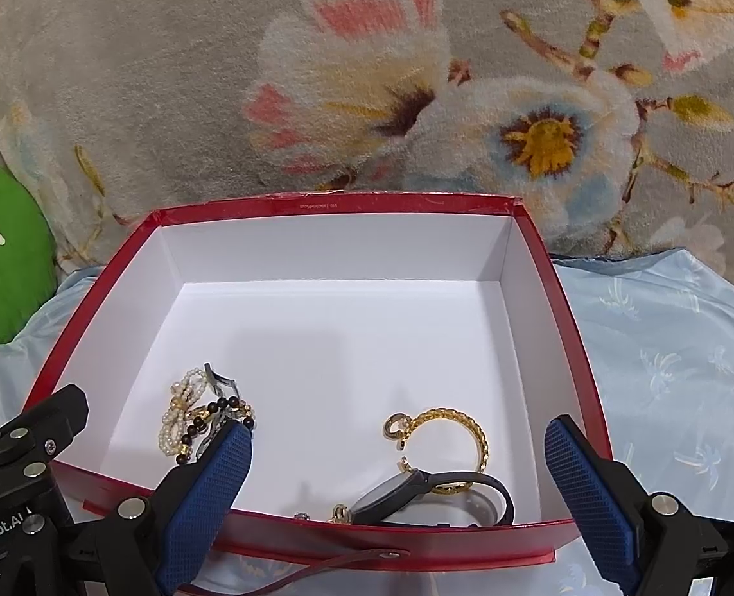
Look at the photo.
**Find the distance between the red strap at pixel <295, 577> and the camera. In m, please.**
around 0.182 metres

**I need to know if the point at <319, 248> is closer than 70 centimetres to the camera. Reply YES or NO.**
YES

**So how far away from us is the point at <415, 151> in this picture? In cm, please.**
around 33.3 centimetres

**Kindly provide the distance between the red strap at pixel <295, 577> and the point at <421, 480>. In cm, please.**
around 9.4 centimetres

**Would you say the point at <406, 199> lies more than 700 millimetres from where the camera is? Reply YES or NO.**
NO

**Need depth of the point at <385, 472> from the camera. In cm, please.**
around 23.6 centimetres

